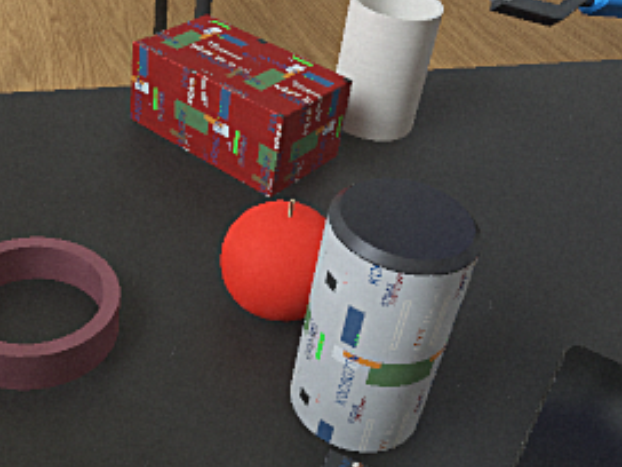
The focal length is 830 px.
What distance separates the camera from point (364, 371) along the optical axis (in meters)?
0.373

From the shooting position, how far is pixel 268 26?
88.93 inches

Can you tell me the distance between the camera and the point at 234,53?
591mm

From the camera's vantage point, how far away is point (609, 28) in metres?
2.586

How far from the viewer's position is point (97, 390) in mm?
412

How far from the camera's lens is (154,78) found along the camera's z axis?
58.6 centimetres

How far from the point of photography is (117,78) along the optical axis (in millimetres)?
1905
